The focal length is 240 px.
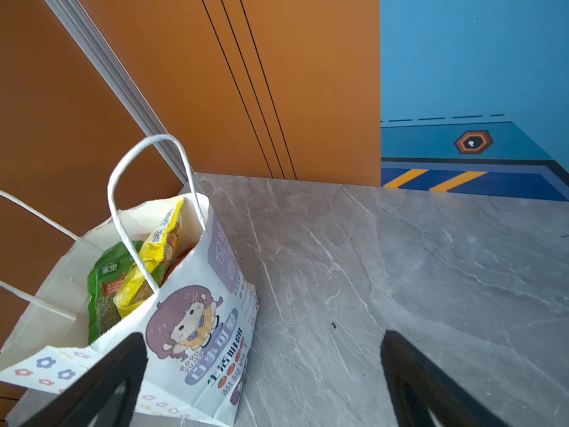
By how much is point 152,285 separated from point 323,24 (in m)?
0.399

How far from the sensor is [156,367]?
0.723ft

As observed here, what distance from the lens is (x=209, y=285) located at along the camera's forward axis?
0.253 metres

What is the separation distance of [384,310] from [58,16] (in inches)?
33.44

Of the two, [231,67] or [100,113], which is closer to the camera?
[231,67]

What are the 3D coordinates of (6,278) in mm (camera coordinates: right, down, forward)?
(-589, 130, 454)

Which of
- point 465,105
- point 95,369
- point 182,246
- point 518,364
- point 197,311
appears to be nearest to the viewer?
point 95,369

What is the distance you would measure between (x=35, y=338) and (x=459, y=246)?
58.5cm

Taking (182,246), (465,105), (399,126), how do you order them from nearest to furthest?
(182,246) → (465,105) → (399,126)

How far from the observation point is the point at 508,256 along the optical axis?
40.1cm

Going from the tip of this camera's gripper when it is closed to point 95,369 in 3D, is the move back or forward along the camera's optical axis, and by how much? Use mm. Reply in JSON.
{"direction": "back", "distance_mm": 26}

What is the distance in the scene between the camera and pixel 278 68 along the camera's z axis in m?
0.433

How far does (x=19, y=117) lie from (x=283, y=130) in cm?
55.1

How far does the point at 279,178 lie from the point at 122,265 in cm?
44.7

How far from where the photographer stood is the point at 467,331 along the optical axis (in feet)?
1.170

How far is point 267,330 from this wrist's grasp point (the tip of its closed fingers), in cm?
35.9

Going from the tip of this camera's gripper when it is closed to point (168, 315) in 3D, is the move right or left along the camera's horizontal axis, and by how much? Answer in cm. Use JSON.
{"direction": "left", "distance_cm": 9.8}

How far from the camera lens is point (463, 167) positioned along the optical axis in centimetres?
45.1

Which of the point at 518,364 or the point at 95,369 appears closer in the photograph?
the point at 95,369

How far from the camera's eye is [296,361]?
0.383 meters

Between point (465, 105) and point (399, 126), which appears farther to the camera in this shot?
point (399, 126)

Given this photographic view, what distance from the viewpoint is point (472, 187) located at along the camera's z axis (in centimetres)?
47.3

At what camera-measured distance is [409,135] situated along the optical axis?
17.44 inches

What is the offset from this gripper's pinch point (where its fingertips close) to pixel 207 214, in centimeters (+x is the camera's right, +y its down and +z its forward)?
(-7.6, -4.7, 16.3)

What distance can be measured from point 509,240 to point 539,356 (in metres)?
0.158

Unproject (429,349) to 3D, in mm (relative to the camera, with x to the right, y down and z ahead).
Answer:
(195, 174, 352)

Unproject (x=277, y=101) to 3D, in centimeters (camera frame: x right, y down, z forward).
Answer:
(-1.7, -21.4, 48.6)
